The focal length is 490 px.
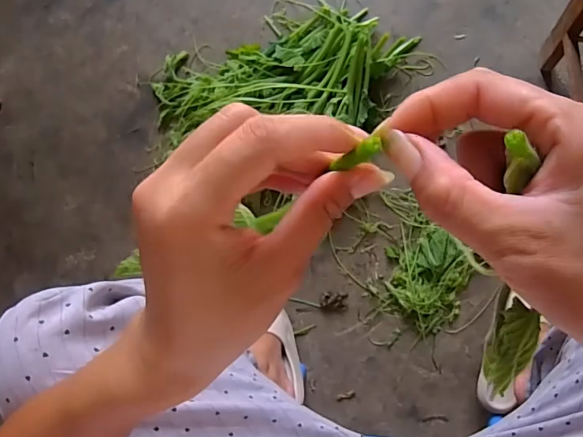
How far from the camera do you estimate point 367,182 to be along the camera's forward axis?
193 millimetres

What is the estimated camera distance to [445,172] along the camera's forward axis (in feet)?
0.510

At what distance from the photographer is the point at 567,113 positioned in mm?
143

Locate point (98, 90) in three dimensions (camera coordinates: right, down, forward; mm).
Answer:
(-390, -266, 909)

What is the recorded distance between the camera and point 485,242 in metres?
0.150

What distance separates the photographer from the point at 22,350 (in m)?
0.314

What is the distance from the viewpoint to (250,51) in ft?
2.673

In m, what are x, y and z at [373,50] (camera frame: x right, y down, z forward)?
(0.133, -0.278, 0.756)

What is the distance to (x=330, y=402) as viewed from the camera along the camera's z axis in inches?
30.78

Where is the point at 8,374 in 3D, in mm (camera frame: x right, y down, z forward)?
(-217, 113, 310)

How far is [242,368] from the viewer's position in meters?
0.459

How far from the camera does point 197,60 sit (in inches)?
34.21
